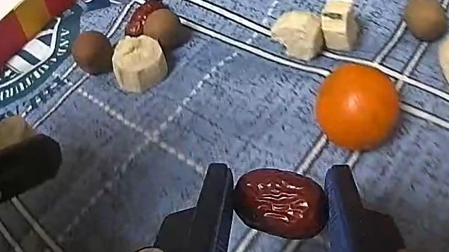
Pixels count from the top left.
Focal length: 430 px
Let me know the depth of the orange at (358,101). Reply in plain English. It's 16.2 cm away.
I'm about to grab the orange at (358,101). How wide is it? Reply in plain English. That'd be about 3.3 cm.
